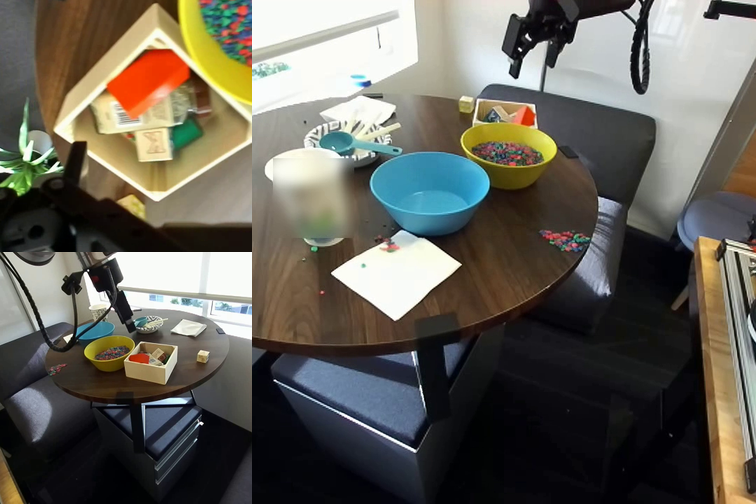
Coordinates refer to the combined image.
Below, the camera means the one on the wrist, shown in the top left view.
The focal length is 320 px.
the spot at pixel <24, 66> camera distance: 1.026 meters
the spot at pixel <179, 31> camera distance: 0.267 meters
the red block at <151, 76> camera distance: 0.244 meters
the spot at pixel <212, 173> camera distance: 0.389 meters
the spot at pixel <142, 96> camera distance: 0.244 meters
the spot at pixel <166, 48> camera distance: 0.244 meters
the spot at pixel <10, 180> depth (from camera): 1.039 meters
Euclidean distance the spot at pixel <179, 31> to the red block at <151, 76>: 0.054 meters
